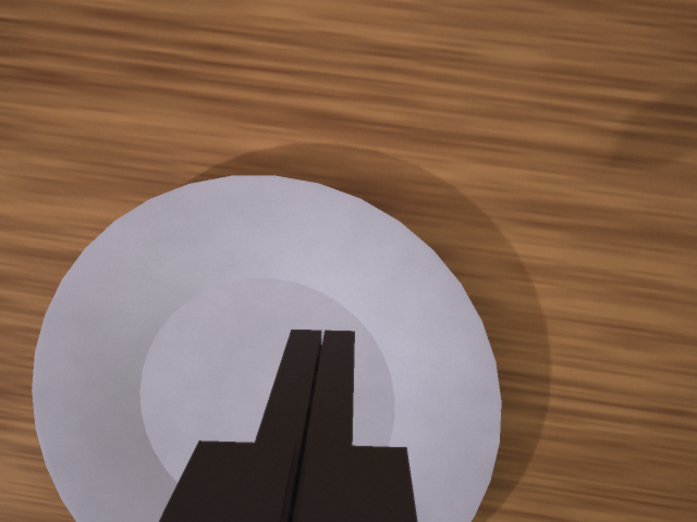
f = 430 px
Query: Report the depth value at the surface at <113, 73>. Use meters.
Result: Close to 0.20 m.
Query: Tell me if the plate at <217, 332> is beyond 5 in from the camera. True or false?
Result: true
